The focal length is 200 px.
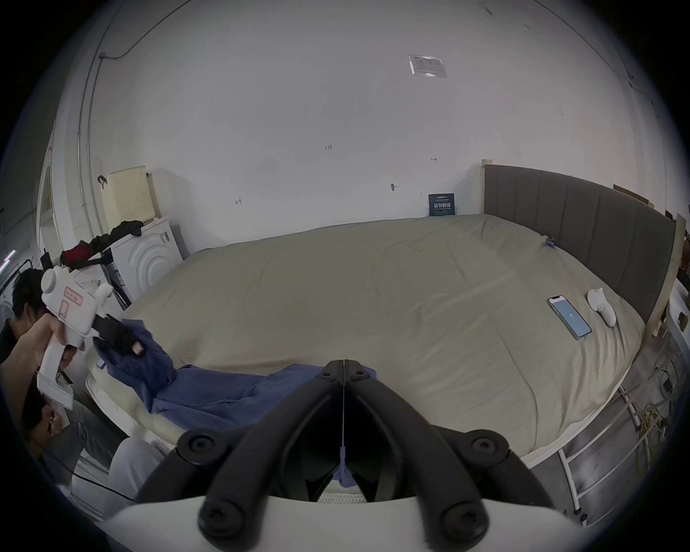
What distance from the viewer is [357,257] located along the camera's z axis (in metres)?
0.696

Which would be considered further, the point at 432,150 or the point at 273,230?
the point at 273,230

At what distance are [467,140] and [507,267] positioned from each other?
964mm

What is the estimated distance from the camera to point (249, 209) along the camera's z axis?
3.936ft

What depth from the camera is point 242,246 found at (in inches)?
42.53

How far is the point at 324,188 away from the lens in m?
1.131

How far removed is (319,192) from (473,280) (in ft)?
3.201

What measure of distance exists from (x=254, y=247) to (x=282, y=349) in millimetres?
800

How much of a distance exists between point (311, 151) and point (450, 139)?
0.833 metres

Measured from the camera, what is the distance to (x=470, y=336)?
330 millimetres

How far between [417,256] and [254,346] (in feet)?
1.772

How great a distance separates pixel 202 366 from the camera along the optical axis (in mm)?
346

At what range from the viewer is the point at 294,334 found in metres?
0.416

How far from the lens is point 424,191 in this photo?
1114 mm

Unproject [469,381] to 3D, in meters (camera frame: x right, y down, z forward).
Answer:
(0.195, 0.165, 0.256)

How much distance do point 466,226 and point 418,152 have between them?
54.4 cm

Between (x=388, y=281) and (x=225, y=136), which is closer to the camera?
(x=388, y=281)

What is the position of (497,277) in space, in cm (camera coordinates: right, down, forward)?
(41.4, 0.3, 45.7)

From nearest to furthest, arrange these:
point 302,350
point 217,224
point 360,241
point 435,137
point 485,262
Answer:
1. point 302,350
2. point 485,262
3. point 360,241
4. point 435,137
5. point 217,224

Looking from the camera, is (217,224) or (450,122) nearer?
(450,122)

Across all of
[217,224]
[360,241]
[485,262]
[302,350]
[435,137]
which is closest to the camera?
[302,350]

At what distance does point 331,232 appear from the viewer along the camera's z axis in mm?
1018

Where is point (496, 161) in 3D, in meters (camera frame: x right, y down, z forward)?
(1.000, -0.755, 0.961)
